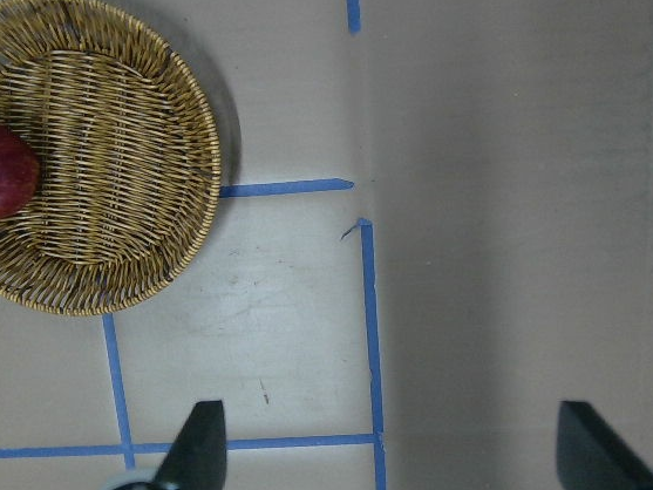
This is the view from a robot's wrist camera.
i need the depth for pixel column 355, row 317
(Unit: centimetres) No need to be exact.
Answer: 50 cm
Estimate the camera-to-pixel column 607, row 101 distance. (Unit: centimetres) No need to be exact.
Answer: 44 cm
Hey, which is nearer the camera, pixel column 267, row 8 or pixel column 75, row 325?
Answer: pixel column 267, row 8
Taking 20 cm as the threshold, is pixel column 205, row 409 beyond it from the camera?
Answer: nope
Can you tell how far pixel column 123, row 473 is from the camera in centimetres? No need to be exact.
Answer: 55 cm
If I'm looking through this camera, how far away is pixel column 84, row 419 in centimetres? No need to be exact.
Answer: 54 cm
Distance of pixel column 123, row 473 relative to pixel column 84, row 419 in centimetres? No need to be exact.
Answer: 7 cm
